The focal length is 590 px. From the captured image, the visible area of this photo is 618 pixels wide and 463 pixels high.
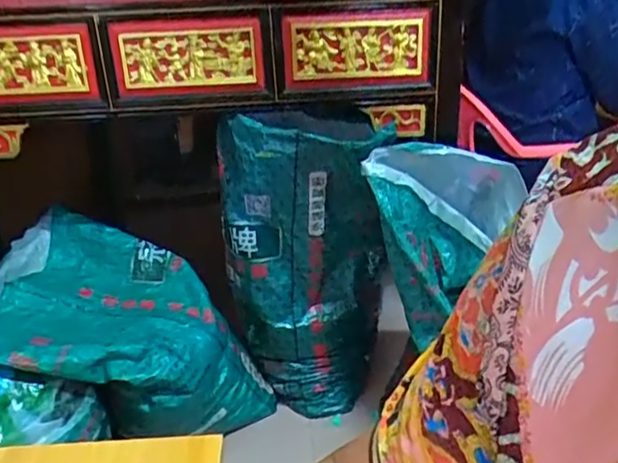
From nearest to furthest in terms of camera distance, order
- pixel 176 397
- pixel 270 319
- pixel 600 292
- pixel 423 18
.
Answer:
pixel 600 292
pixel 423 18
pixel 176 397
pixel 270 319

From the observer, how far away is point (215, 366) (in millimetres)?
1094

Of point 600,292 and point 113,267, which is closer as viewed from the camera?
point 600,292

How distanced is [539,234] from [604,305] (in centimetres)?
3.8

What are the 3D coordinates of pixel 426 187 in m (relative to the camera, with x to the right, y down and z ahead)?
(0.205, -0.076, 1.017)

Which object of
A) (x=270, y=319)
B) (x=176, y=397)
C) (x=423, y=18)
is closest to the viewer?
(x=423, y=18)

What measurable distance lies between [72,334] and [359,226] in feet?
1.781

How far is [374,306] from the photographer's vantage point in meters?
1.243

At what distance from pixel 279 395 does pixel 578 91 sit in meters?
0.875

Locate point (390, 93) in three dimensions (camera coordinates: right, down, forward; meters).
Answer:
(0.140, -0.236, 1.004)

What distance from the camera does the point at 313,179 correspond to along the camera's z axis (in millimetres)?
1011

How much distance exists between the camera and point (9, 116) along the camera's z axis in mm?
998

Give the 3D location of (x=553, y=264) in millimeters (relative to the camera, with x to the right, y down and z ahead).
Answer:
(96, 13, 230)

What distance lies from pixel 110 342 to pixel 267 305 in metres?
0.296

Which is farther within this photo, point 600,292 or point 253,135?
point 253,135

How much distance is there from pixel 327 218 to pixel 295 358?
0.312m

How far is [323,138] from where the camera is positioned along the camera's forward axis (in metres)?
0.975

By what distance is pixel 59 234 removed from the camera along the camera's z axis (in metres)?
1.211

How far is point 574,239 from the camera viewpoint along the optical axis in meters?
0.225

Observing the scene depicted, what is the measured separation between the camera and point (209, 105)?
1036 mm

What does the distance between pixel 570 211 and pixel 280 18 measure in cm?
71.4

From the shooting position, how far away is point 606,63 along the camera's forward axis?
1.115 metres

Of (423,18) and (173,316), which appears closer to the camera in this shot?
(423,18)
